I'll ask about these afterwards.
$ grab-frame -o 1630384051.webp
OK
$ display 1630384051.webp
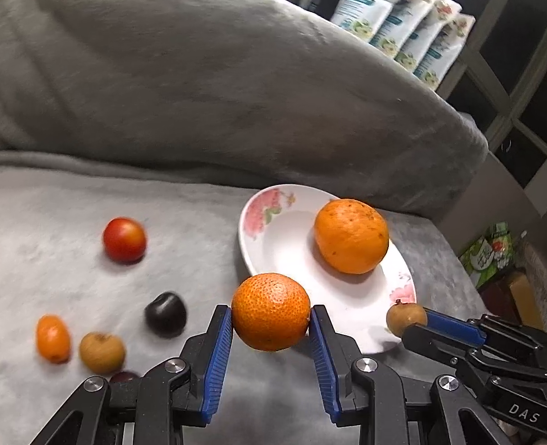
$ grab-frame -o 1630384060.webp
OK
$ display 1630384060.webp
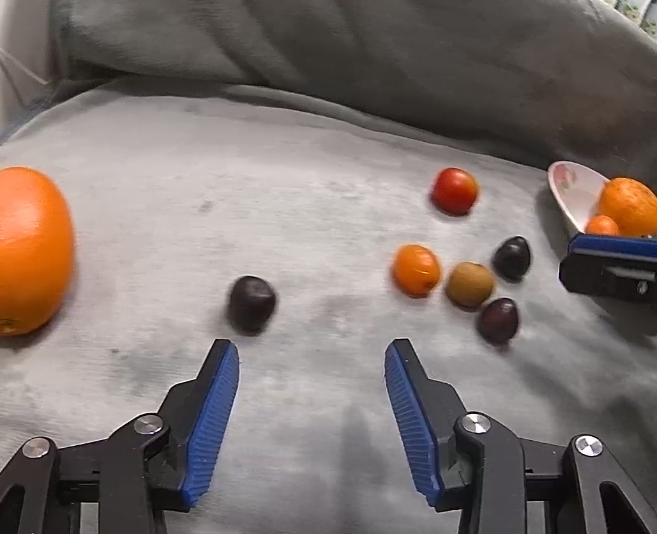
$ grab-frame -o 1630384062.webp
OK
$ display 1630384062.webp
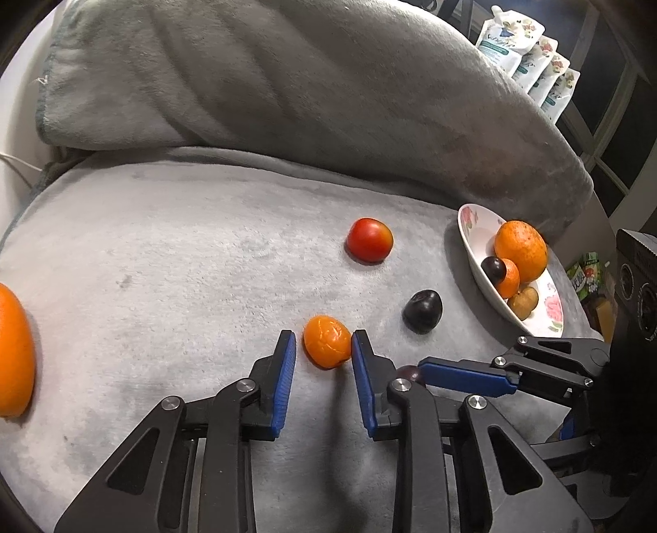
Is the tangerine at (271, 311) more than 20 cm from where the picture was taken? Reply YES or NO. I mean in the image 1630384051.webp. NO
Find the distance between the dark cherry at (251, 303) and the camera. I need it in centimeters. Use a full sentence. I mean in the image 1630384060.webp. Judging by eye, the dark cherry at (251, 303) is 16.2 cm from the camera.
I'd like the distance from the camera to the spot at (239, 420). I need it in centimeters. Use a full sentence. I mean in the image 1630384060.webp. In camera coordinates, the spot at (239, 420) has a depth of 14.1 cm.
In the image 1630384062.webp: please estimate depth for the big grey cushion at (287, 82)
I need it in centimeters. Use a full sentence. In camera coordinates, the big grey cushion at (287, 82) has a depth of 15.5 cm.
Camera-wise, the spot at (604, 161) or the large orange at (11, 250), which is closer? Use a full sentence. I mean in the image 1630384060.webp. When the spot at (604, 161) and the large orange at (11, 250) are compared by distance to the camera, the closer is the large orange at (11, 250).
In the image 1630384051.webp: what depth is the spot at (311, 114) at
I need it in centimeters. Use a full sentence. The camera is separated from the spot at (311, 114) by 25.0 cm.
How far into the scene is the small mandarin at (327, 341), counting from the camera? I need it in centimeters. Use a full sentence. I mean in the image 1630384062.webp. The estimated depth of the small mandarin at (327, 341) from the camera is 12.0 cm.
